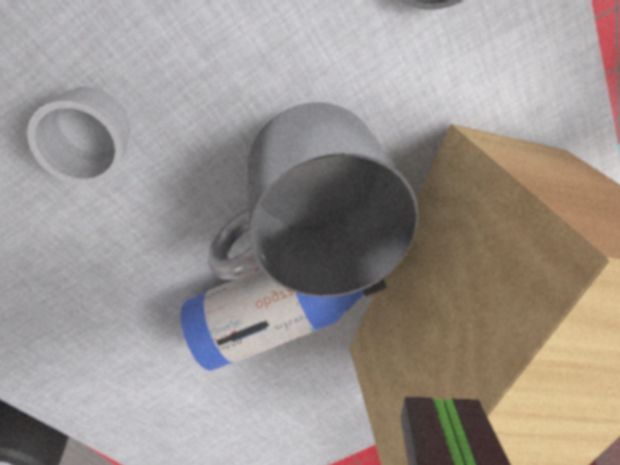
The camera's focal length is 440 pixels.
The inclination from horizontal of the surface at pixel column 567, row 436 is 0 deg.
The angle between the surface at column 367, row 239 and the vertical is 0 deg.
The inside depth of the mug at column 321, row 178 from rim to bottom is 0.06 meters.
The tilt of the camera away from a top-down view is 34 deg.
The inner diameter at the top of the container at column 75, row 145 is 0.03 meters.
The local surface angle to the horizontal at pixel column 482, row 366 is 90 deg.
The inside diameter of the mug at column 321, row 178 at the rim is 0.07 meters.
